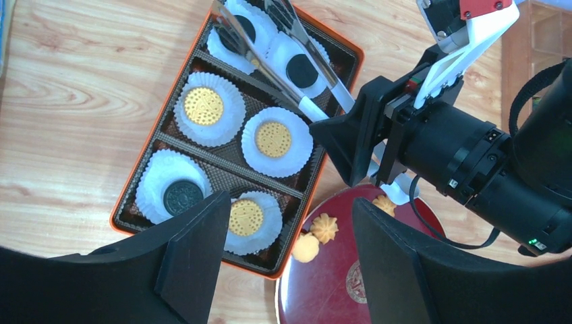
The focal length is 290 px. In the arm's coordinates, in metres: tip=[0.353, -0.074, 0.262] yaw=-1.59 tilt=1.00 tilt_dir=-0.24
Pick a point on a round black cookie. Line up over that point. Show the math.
Round black cookie: at (183, 194)
Spot straight below the gripper: (229, 193)
Offset right in the picture ≈ -0.057 m
Offset up in the picture ≈ -0.002 m
Picture right, in the arm's axes = (cos(yaw), sin(yaw)) = (cos(-1.59), sin(-1.59)) = (-0.019, -1.000)
Picture up, in the arm's axes = (-sin(yaw), cos(yaw)) = (1.000, -0.019)
Move = offset right × picture right + offset up × picture up = -0.057 × (-0.019, -1.000) + (-0.002) × (1.000, -0.019) = (-0.001, 0.057) m
Goal = tip + move = (0.353, -0.074) + (-0.001, 0.057) = (0.352, -0.017) m
Length of the move = √((-0.001)² + 0.057²) = 0.057 m
Lined up already (within 0.02 m)? 0.057 ≥ 0.02, so no
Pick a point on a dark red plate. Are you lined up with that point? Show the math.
Dark red plate: at (320, 293)
Spot straight below the gripper: (229, 193)
Offset right in the picture ≈ 0.135 m
Offset up in the picture ≈ -0.142 m
Picture right, in the arm's axes = (cos(yaw), sin(yaw)) = (cos(-1.59), sin(-1.59)) = (-0.019, -1.000)
Picture up, in the arm's axes = (-sin(yaw), cos(yaw)) = (1.000, -0.019)
Move = offset right × picture right + offset up × picture up = 0.135 × (-0.019, -1.000) + (-0.142) × (1.000, -0.019) = (-0.145, -0.132) m
Goal = tip + move = (0.353, -0.074) + (-0.145, -0.132) = (0.208, -0.206) m
Length of the move = √((-0.145)² + (-0.132)²) = 0.196 m
Lined up (within 0.02 m)? 0.196 ≥ 0.02, so no
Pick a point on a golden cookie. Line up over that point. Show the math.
Golden cookie: at (203, 100)
Spot straight below the gripper: (229, 193)
Offset right in the picture ≈ -0.040 m
Offset up in the picture ≈ 0.112 m
Picture right, in the arm's axes = (cos(yaw), sin(yaw)) = (cos(-1.59), sin(-1.59)) = (-0.019, -1.000)
Picture up, in the arm's axes = (-sin(yaw), cos(yaw)) = (1.000, -0.019)
Move = offset right × picture right + offset up × picture up = -0.040 × (-0.019, -1.000) + 0.112 × (1.000, -0.019) = (0.113, 0.038) m
Goal = tip + move = (0.353, -0.074) + (0.113, 0.038) = (0.466, -0.036) m
Length of the move = √(0.113² + 0.038²) = 0.119 m
Lined up already (within 0.02 m)? 0.119 ≥ 0.02, so no
